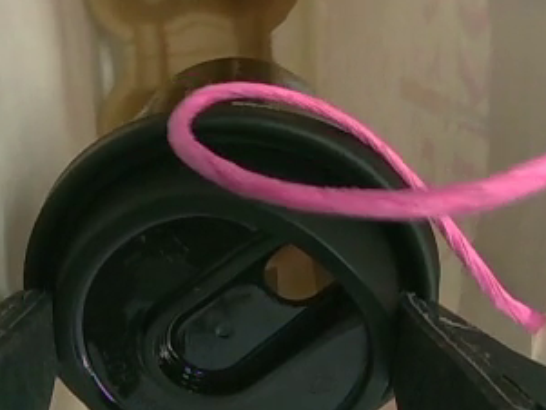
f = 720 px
Tell which is farther away: the spot at 4,380 or the spot at 115,372.
The spot at 115,372.
What is the depth value of the spot at 8,361?
Looks like 11.1cm.
For this image, determine the depth of the spot at 225,218.
It's about 13.1cm away.
What depth would a depth sensor at the camera report for the spot at 427,274?
Estimated at 14.5cm.
